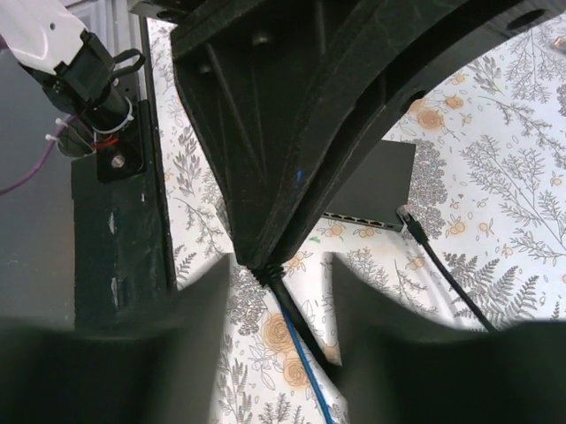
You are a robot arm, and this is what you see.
Quick one: the spot at (x=399, y=215) or the spot at (x=408, y=107), which is farther out from the camera?
the spot at (x=399, y=215)
How big is the depth gap between the spot at (x=62, y=162) and the spot at (x=362, y=133)?
roughly 15.7 inches
Tell me which of the spot at (x=340, y=34) and the spot at (x=241, y=140) sits nearer to the lens.
the spot at (x=340, y=34)
